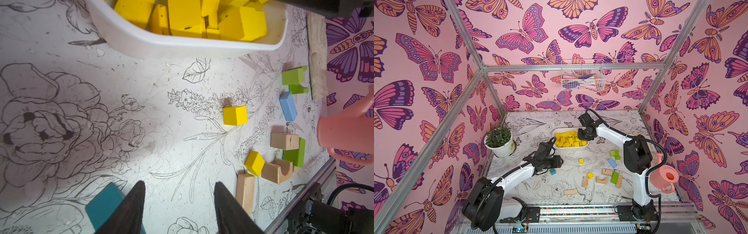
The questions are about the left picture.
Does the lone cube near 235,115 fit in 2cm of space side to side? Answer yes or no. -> no
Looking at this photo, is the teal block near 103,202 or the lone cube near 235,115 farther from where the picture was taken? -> lone cube
